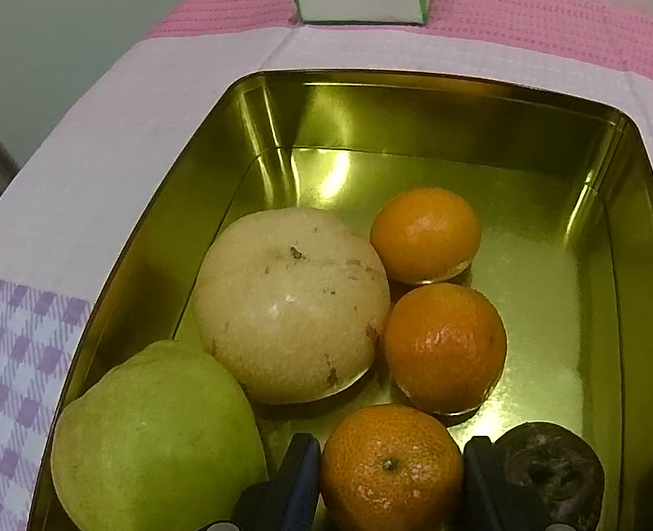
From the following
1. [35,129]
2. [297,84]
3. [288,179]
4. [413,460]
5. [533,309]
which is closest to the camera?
[413,460]

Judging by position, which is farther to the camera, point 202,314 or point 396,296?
point 396,296

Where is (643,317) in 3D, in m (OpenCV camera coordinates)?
(0.108, 0.015, 0.129)

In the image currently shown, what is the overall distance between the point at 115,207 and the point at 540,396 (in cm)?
22.6

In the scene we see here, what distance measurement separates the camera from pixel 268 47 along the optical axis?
309 millimetres

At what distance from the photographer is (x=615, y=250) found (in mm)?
167

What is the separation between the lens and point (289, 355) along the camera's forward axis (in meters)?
0.126

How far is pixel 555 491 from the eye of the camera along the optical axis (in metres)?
0.104

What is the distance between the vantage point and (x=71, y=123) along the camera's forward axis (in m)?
0.305

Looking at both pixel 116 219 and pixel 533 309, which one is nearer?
pixel 533 309

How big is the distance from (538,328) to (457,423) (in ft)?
0.163

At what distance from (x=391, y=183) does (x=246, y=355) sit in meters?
0.116

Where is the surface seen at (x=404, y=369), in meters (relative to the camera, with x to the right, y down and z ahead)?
(0.023, 0.031, 0.131)

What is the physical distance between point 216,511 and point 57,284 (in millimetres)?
171

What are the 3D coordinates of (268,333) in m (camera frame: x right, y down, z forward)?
(-0.016, 0.019, 0.126)

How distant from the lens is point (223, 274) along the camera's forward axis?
13.6 cm

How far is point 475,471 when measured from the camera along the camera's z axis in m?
0.092

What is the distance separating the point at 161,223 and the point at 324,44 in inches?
8.05

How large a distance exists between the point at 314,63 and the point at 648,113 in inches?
8.60

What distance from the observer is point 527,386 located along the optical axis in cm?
14.7

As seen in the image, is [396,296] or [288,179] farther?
[288,179]

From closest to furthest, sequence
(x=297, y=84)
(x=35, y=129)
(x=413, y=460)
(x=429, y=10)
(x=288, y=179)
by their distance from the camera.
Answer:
(x=413, y=460) → (x=297, y=84) → (x=288, y=179) → (x=429, y=10) → (x=35, y=129)

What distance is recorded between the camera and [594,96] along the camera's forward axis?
0.784 feet
